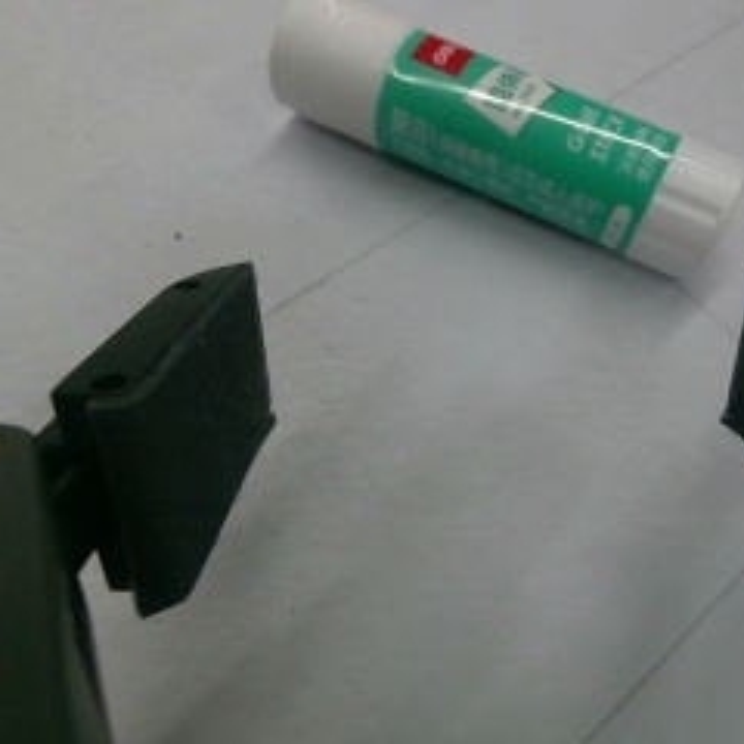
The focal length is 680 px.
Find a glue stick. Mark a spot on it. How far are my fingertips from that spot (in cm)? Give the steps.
Where the fingertips would meet: pixel (485, 343), depth: about 10.8 cm
Glue stick: pixel (444, 106), depth: about 12.8 cm
Ahead = object depth - fingertip depth = 12.8 - 10.8 = 2.0 cm
Right of the fingertips: about -0.7 cm
Down from the fingertips: about -4.6 cm
Distance = sqrt(ahead^2 + right^2 + down^2) = sqrt(2.0^2 + (-0.7)^2 + (-4.6)^2) = 5.1 cm
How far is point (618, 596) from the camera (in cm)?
11.3
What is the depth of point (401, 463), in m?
0.121
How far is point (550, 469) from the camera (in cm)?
12.2
